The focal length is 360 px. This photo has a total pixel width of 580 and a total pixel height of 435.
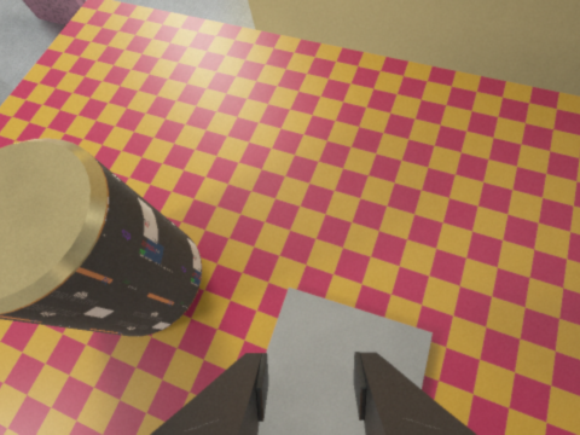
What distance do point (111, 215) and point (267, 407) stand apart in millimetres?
132

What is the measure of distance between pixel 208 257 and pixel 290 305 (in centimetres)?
6.6

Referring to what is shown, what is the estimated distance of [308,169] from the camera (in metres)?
0.258

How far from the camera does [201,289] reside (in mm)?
235

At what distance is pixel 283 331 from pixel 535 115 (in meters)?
0.233

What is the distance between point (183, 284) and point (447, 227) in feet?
0.551

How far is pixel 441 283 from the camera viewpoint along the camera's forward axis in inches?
8.47

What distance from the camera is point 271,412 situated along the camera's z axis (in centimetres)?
19.7

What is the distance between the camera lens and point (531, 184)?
231mm

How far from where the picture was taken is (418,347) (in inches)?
7.82

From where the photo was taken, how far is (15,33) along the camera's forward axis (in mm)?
1367

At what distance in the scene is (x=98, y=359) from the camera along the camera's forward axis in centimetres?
22.7

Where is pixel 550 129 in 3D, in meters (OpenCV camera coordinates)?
(0.184, -0.062, 0.244)

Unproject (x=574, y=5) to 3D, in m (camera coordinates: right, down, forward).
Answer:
(0.370, -0.276, 0.446)
